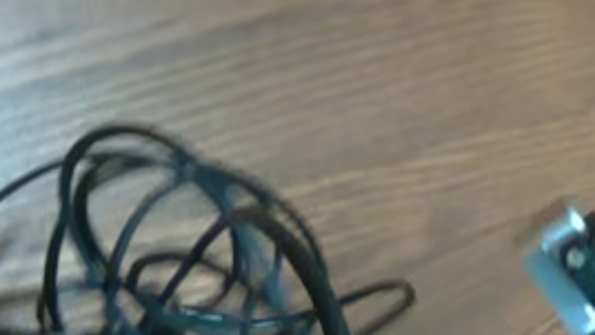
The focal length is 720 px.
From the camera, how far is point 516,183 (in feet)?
1.949

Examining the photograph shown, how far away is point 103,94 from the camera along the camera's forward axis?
1.398 ft

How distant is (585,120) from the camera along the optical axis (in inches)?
25.82

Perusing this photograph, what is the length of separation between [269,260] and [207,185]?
63 millimetres

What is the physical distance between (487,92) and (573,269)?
0.399 meters

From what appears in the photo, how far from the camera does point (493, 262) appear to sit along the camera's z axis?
1.864 feet

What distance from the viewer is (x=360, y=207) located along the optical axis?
1.664ft

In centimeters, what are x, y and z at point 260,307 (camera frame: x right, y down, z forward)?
(-2.2, 8.8, 45.4)

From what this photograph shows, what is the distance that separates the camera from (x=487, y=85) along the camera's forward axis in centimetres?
59.3

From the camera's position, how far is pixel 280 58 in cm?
49.2

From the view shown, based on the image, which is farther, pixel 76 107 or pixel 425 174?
pixel 425 174

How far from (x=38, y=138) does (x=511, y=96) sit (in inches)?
15.11

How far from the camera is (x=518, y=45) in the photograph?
0.621 m

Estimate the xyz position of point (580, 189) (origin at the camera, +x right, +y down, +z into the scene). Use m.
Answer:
(0.260, 0.020, 0.640)

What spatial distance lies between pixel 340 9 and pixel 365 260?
18.0cm

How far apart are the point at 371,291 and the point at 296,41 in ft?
0.594

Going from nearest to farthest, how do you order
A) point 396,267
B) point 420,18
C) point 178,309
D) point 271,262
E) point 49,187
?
1. point 49,187
2. point 178,309
3. point 271,262
4. point 396,267
5. point 420,18

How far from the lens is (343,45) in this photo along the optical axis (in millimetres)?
521

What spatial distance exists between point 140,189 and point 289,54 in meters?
0.141

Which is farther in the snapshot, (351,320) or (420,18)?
(420,18)

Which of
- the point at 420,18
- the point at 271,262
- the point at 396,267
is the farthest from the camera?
the point at 420,18

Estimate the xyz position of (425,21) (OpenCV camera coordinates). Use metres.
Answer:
(0.101, -0.114, 0.567)

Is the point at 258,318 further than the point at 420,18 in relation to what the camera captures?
No
